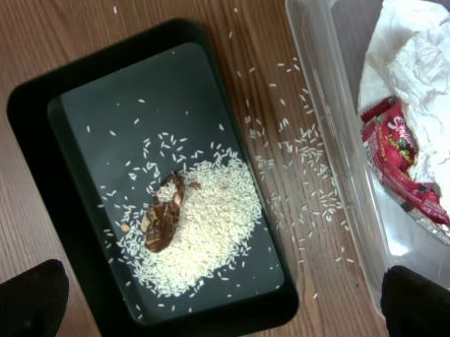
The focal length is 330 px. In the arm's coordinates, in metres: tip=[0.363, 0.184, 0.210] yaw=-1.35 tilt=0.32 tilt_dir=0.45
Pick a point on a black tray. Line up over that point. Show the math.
Black tray: pixel (75, 164)
Where the gripper would land: (244, 166)
Gap right in the image: about -0.165 m
Gap up in the image: about -0.003 m
Image right, in the arm's axes = (cos(yaw), sin(yaw)) = (cos(-1.35), sin(-1.35)) = (0.219, -0.976)
Image up, in the arm's axes = (-sin(yaw), cos(yaw)) = (0.976, 0.219)
Move = gap right * image right + gap up * image up = -0.165 * (0.219, -0.976) + (-0.003) * (0.976, 0.219) = (-0.039, 0.160) m
New position = tip + move = (0.363, 0.184) + (-0.039, 0.160) = (0.324, 0.344) m
Distance to move = sqrt((-0.039)^2 + 0.160^2) = 0.165 m
Lined up already (within 0.02 m)? 0.165 >= 0.02, so no
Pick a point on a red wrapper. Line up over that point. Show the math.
Red wrapper: pixel (386, 136)
Where the gripper would land: (244, 166)
Gap right in the image: about 0.114 m
Gap up in the image: about 0.031 m
Image right, in the arm's axes = (cos(yaw), sin(yaw)) = (cos(-1.35), sin(-1.35)) = (0.219, -0.976)
Image up, in the arm's axes = (-sin(yaw), cos(yaw)) = (0.976, 0.219)
Move = gap right * image right + gap up * image up = 0.114 * (0.219, -0.976) + 0.031 * (0.976, 0.219) = (0.055, -0.104) m
New position = tip + move = (0.363, 0.184) + (0.055, -0.104) = (0.418, 0.080) m
Distance to move = sqrt(0.055^2 + (-0.104)^2) = 0.118 m
Lined up already (within 0.02 m)? 0.118 >= 0.02, so no
